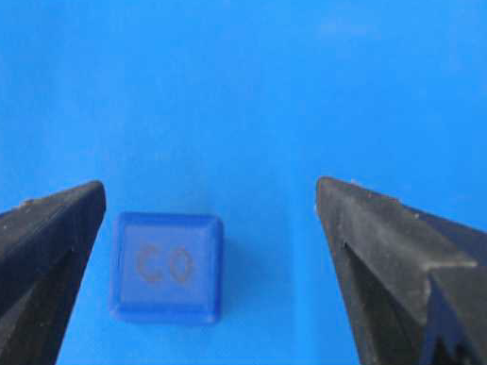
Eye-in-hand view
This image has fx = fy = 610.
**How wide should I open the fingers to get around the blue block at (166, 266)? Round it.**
Approx. 4 cm

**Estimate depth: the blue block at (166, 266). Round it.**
Approx. 22 cm

